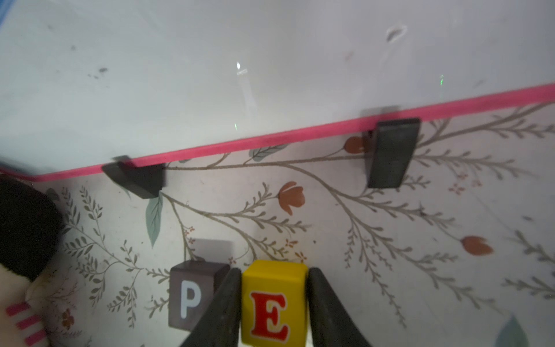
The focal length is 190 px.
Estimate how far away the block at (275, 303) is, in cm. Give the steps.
Physical span ≈ 2.9 cm
Endpoints: (241, 303), (306, 303)
Span in the image = 306 - 241 = 65 px
Depth = focal length × physical span / span in the image = 190 × 2.9 / 65 = 8.5 cm
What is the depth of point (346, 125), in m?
0.080
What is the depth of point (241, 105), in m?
0.079
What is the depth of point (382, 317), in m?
0.089
